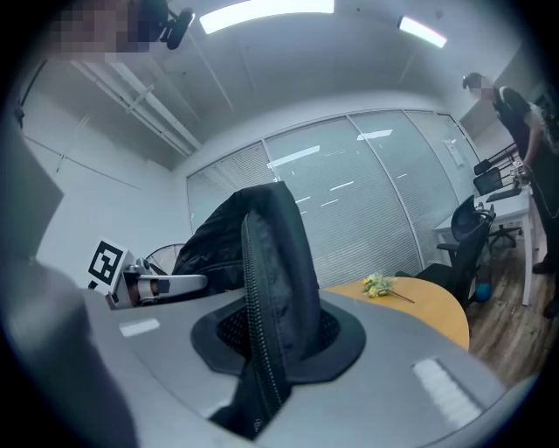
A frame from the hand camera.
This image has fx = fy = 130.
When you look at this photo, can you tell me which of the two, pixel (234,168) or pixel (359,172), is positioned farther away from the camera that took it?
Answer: pixel (234,168)
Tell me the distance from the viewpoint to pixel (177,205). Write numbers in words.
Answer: one hundred forty-one centimetres
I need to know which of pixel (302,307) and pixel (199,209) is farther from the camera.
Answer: pixel (199,209)
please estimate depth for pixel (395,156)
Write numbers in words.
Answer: one hundred thirteen centimetres
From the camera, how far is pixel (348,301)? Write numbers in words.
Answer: eight centimetres
